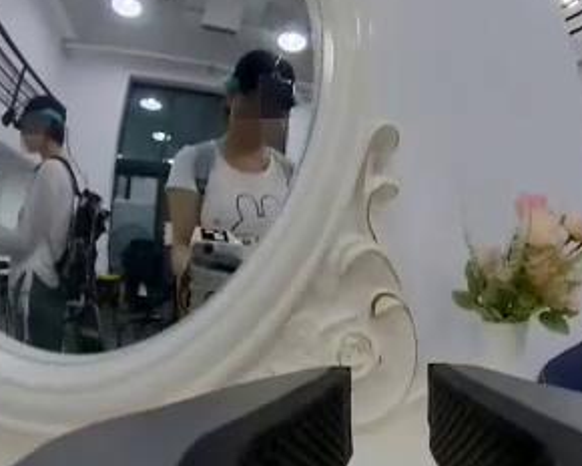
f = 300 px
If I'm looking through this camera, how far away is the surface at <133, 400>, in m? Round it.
0.22 meters
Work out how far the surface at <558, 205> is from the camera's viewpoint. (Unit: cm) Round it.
45 centimeters
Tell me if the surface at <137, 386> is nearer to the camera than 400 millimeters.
yes
